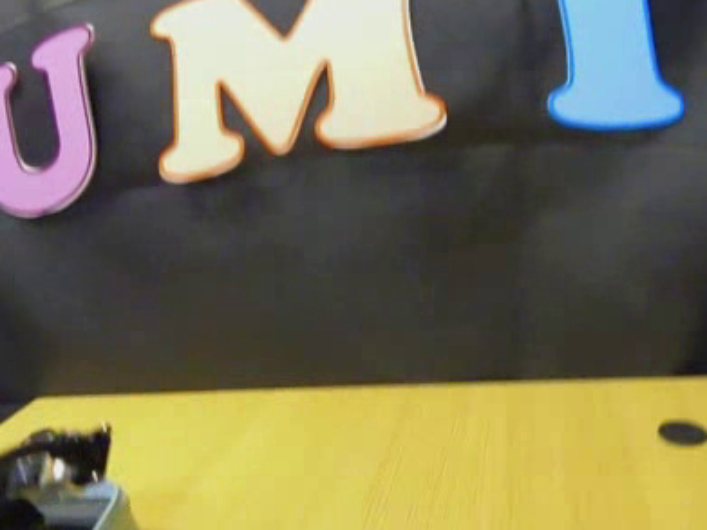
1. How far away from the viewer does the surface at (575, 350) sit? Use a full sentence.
From the viewpoint of this photo, the surface at (575, 350) is 758 millimeters away.
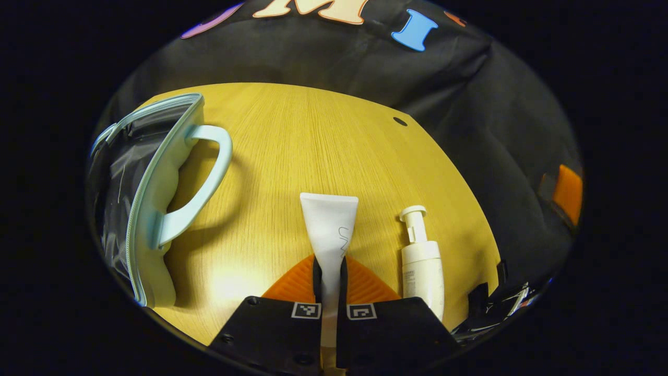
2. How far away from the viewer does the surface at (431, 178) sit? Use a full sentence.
From the viewpoint of this photo, the surface at (431, 178) is 315 millimeters away.
